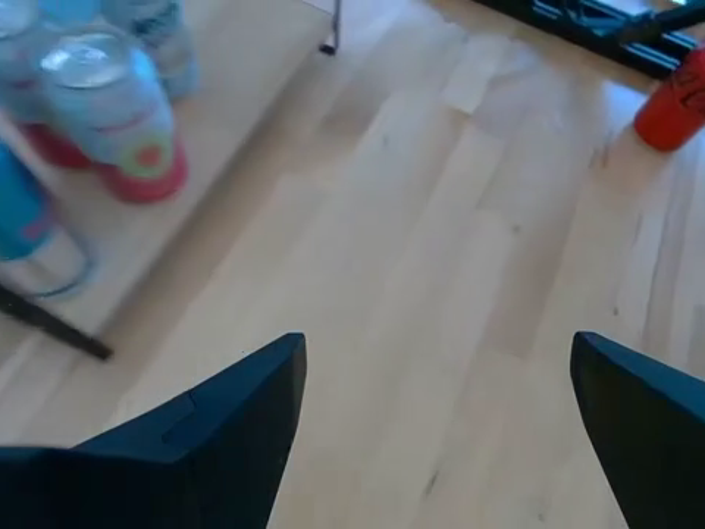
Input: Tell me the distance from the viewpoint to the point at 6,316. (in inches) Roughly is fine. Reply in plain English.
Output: The distance from the camera to the point at 6,316 is 15 inches.
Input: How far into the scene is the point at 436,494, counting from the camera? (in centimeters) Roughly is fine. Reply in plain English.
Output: From the viewpoint of this photo, the point at 436,494 is 35 centimeters away.
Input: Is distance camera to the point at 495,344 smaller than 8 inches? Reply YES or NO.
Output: NO.
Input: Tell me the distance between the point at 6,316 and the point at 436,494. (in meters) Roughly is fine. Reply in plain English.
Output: The estimated distance from the point at 436,494 to the point at 6,316 is 0.36 meters.
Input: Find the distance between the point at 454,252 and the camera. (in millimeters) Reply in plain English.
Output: Seen from the camera, the point at 454,252 lies at a depth of 448 millimeters.
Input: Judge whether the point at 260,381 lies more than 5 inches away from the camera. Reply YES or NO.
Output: NO.
